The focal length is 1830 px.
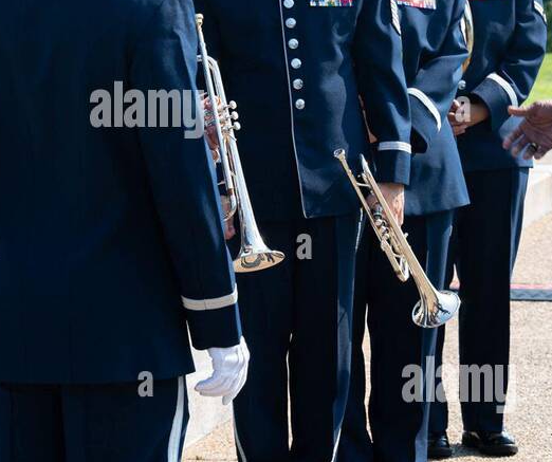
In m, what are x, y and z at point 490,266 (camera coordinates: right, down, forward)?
(0.85, 0.14, 7.36)

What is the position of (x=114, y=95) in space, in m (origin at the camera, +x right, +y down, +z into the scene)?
(-0.33, -0.28, 3.77)

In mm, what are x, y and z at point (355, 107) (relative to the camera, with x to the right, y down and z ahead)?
(273, -424, 6273)

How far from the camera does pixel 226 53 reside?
6192 mm

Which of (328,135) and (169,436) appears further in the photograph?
(328,135)

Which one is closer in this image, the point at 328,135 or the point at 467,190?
the point at 328,135

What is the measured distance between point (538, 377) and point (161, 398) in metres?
4.45

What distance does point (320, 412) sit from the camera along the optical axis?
6.19 m

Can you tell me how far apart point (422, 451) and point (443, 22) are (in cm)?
162

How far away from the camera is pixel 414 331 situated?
684 cm

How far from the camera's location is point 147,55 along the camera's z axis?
12.3ft

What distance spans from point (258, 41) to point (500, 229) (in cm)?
171

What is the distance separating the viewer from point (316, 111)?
613 cm

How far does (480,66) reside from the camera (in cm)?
740

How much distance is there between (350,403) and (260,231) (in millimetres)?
864

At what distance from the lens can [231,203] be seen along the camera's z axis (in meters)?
4.90

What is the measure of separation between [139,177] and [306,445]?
8.17 ft

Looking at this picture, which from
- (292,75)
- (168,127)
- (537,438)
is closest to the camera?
(168,127)

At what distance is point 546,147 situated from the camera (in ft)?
18.8

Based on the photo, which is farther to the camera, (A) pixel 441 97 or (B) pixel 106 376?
(A) pixel 441 97

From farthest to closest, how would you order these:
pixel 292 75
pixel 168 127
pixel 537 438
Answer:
1. pixel 537 438
2. pixel 292 75
3. pixel 168 127

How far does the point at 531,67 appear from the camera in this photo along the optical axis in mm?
7446

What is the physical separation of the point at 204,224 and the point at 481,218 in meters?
3.68
